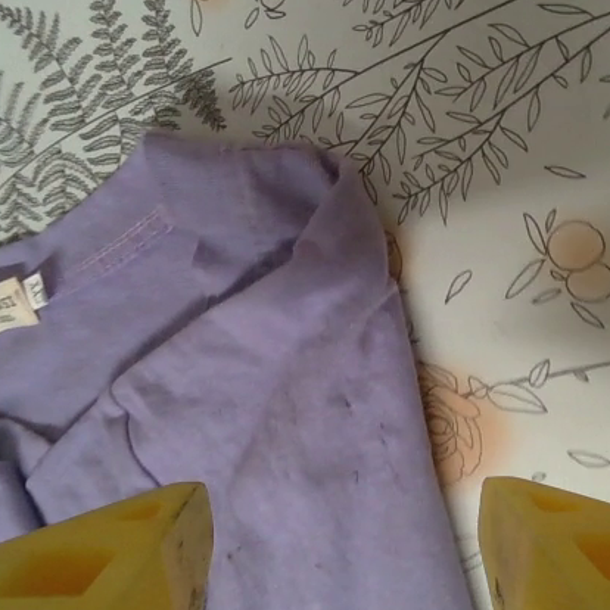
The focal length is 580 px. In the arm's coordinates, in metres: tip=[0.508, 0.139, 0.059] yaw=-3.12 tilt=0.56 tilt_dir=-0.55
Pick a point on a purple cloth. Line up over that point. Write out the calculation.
Purple cloth: at (218, 345)
Going straight down, the gripper lands at: (422, 427)
Gap right in the image ≈ -0.058 m
Gap up in the image ≈ 0.011 m
Image right, in the arm's axes = (cos(yaw), sin(yaw)) = (cos(-3.12), sin(-3.12)) = (-1.000, -0.022)
Image up, in the arm's axes = (-sin(yaw), cos(yaw)) = (0.022, -1.000)
Move = gap right × image right + gap up × image up = -0.058 × (-1.000, -0.022) + 0.011 × (0.022, -1.000) = (0.058, -0.010) m
Goal = tip + move = (0.508, 0.139) + (0.058, -0.010) = (0.566, 0.129) m
Length of the move = √(0.058² + (-0.010)²) = 0.059 m
Lined up to begin with (within 0.02 m)? 0.059 ≥ 0.02, so no
